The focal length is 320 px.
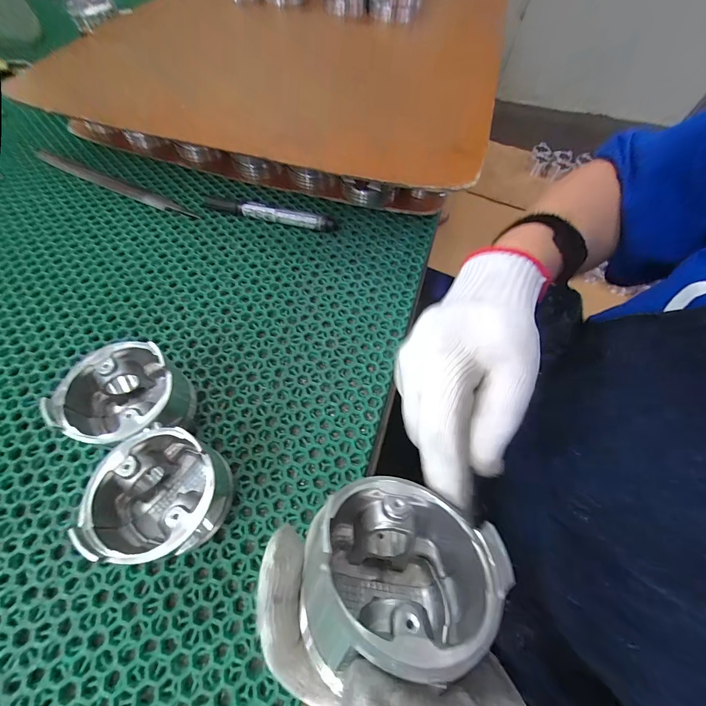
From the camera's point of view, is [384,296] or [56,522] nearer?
[56,522]

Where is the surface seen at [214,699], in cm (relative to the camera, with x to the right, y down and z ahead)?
(-7.8, 19.4, 17.6)

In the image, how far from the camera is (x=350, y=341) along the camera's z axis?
0.291 m

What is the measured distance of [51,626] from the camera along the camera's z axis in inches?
7.25

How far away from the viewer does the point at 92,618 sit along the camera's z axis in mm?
188

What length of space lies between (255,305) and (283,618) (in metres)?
0.240

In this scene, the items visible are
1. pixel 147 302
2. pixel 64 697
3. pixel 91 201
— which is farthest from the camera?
pixel 91 201

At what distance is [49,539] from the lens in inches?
8.03

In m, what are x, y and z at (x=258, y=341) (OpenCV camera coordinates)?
(-0.086, -0.011, 0.285)

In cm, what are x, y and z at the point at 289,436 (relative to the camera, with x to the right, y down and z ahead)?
(-5.1, 6.5, 24.8)

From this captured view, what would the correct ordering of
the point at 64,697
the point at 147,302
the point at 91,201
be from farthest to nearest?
the point at 91,201 > the point at 147,302 > the point at 64,697

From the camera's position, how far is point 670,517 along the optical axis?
0.467 feet

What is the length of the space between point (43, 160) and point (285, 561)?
1.729 ft

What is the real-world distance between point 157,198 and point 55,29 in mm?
506

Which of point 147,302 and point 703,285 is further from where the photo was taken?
point 147,302

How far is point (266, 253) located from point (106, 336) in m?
0.165

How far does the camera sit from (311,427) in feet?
0.832

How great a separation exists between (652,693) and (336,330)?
0.269 meters

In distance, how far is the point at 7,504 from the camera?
0.211 m

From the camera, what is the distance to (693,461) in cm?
14.5

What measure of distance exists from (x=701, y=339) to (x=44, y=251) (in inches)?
20.02

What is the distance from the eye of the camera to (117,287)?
301mm
